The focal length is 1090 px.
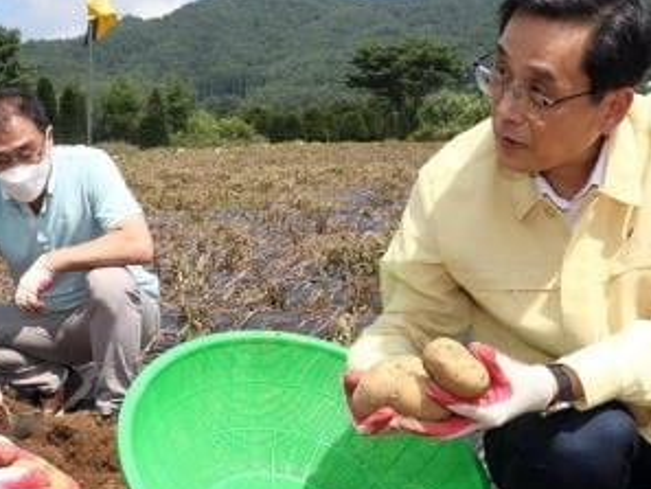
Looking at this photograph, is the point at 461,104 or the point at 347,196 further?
the point at 461,104

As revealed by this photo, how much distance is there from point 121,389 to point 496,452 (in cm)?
157

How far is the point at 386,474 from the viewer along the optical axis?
2.55 metres

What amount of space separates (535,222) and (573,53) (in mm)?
368

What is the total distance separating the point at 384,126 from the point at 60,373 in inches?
1569

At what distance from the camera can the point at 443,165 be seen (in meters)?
2.30

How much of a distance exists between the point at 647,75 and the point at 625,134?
0.48ft

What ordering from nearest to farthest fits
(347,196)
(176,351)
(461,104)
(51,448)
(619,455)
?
(619,455), (176,351), (51,448), (347,196), (461,104)

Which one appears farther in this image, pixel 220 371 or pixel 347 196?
pixel 347 196

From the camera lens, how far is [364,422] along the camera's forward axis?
6.50ft

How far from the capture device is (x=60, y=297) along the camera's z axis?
11.8 feet

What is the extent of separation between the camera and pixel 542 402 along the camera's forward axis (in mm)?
1893

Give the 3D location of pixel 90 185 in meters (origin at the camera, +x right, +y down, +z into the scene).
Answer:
(-0.74, -0.18, 3.50)

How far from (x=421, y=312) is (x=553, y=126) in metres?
0.53

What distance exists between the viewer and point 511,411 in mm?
1861

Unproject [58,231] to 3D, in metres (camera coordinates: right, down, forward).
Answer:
(-0.85, -0.04, 3.52)

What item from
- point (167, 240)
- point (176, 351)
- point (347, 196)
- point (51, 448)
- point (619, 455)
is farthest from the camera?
point (347, 196)

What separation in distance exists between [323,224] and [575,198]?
238 inches

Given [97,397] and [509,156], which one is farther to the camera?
[97,397]

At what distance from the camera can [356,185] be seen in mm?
12829

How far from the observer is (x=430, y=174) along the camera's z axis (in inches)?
90.5

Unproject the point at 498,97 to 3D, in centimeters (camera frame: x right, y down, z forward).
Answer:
(33, -28, 206)

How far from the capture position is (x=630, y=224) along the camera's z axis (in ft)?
6.93
